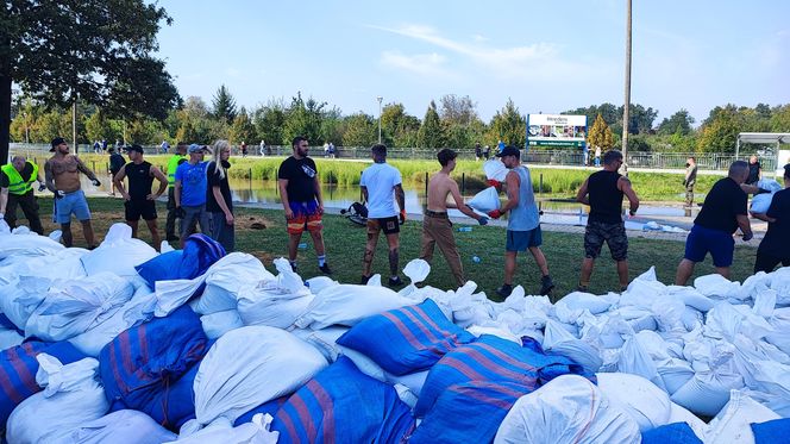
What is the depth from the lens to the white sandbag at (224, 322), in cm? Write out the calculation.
Edges: (203, 330), (238, 313)
Real size across the line of sight ≈ 18.4 cm
Size in the image = √((238 − 203)² + (330 − 313)²) = 39 px
Focal length ≈ 600 px
Distance from the camera = focal length × real size ÷ size in the image = 600 × 18.4 ÷ 39 = 283.1 cm
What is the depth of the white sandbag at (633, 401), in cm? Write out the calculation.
Edges: (612, 372), (665, 424)
Real size across the line of sight ≈ 26.0 cm
Size in the image = √((665 − 612)² + (424 − 372)²) = 74 px
Distance from the camera = focal length × real size ÷ size in the image = 600 × 26.0 ÷ 74 = 210.8 cm
